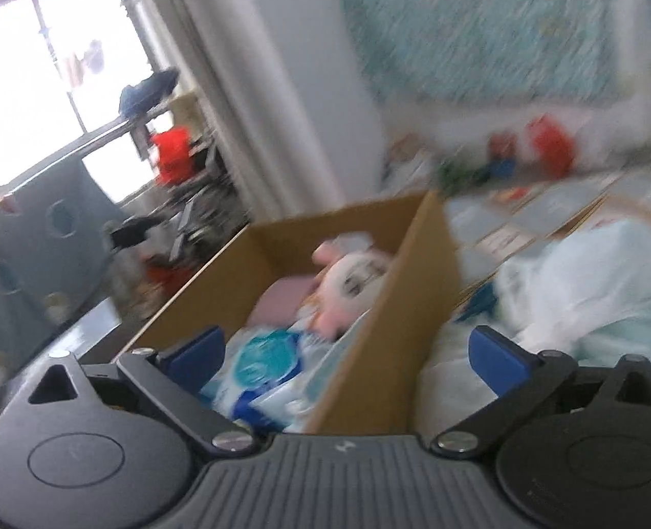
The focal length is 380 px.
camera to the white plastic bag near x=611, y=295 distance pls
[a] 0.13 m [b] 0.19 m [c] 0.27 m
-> [b]
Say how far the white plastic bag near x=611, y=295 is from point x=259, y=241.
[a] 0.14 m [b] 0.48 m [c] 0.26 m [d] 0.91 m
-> [b]
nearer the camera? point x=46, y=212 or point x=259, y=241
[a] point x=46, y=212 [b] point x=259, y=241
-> [b]
